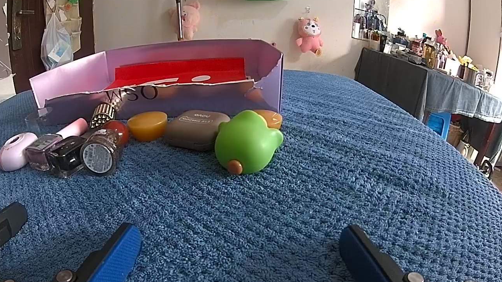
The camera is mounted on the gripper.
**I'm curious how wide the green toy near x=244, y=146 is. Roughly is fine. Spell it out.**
forty-three millimetres

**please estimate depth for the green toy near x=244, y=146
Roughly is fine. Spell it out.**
one hundred forty-eight millimetres

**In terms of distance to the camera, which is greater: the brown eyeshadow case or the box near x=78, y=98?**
the box

